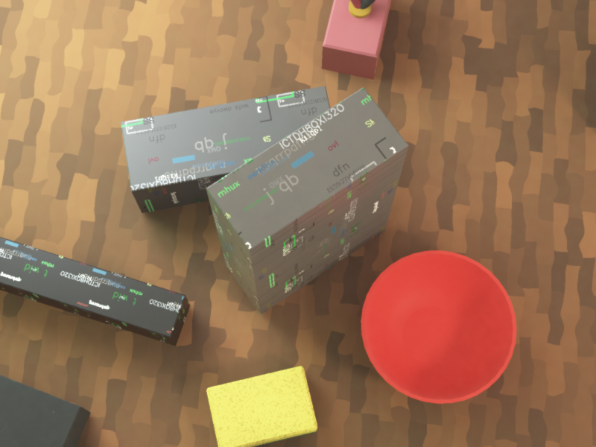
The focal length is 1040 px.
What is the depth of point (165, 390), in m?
0.95
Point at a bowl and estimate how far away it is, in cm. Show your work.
Pixel: (438, 326)
Endpoints: (369, 292), (508, 361)
Span in the image = sqrt((508 - 369)**2 + (361 - 292)**2) = 155 px
Physical span ~ 13.6 cm
Distance = focal length * physical span / span in the image = 1040 * 13.6 / 155 = 91.3 cm
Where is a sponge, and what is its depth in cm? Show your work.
Pixel: (262, 409)
Endpoints: (213, 421), (310, 398)
Span in the image = sqrt((310 - 213)**2 + (421 - 398)**2) = 100 px
Physical span ~ 8.8 cm
Distance = focal length * physical span / span in the image = 1040 * 8.8 / 100 = 91.5 cm
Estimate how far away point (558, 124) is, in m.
1.03
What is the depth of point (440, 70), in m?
1.04
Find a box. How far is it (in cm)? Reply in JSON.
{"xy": [208, 144], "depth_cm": 94.9}
